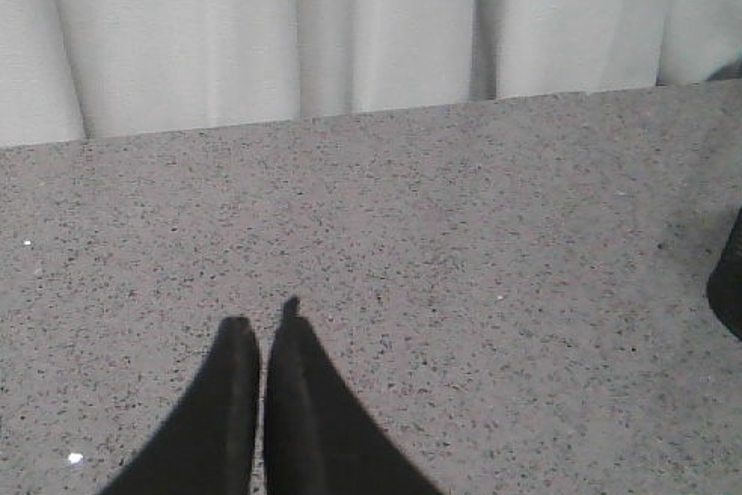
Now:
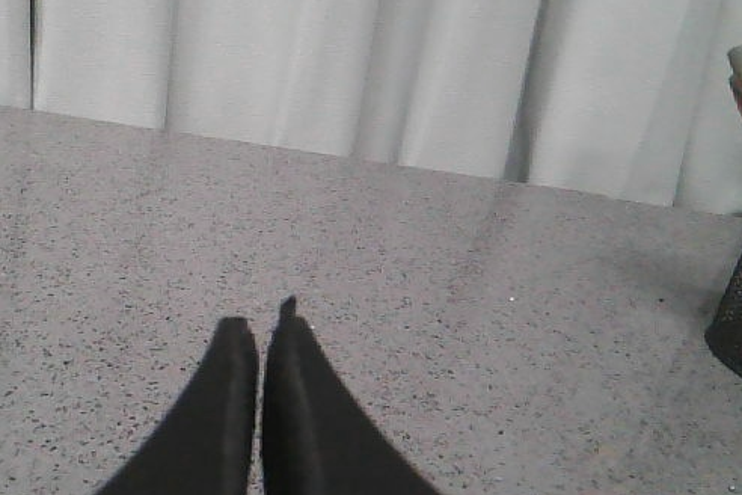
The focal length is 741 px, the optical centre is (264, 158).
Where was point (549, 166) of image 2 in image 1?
[519, 72]
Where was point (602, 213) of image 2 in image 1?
[583, 121]
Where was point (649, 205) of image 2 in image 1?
[632, 92]
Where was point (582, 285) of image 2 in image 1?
[574, 248]
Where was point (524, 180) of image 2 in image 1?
[492, 94]
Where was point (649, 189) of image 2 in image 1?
[630, 73]
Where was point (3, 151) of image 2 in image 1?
out of view
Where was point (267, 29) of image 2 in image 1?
out of view
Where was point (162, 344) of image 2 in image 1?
out of view
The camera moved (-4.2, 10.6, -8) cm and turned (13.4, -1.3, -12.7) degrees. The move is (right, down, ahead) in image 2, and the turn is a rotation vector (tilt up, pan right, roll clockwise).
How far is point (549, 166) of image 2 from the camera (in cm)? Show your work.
Same point in image 1: (519, 72)
Lens distortion: small
Without the rotation = (519, 72) rotated by (-13.4, 1.3, 12.7) degrees = (534, 306)
Shift in y = 306 - 166 = 140 px
Pixels from centre = 306 - 158 = 148 px
Depth = (focal length * move down - pixels from centre * move ahead) / shift = (741 * 10.6 - 148 * (-8)) / 140 = (7854.6 - (-1184)) / 140 = 9038.6 / 140 = 64.6 cm
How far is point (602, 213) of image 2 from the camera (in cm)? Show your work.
Same point in image 1: (583, 121)
Lens distortion: small
Without the rotation = (583, 121) rotated by (-13.4, 1.3, 12.7) degrees = (593, 372)
Shift in y = 372 - 213 = 159 px
Pixels from centre = 372 - 158 = 214 px
Depth = (focal length * move down - pixels from centre * move ahead) / shift = (741 * 10.6 - 214 * (-8)) / 159 = (7854.6 - (-1712)) / 159 = 9566.6 / 159 = 60.2 cm
